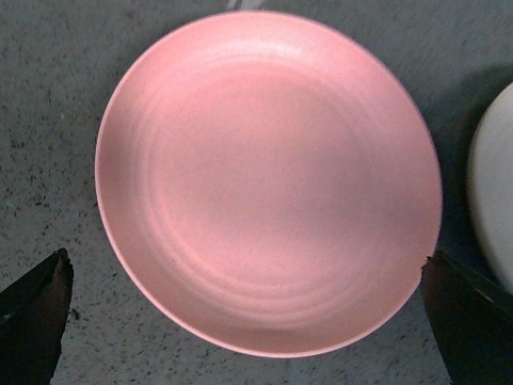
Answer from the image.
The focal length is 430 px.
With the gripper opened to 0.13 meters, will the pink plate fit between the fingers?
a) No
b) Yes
a
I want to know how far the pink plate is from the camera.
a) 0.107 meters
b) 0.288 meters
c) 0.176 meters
b
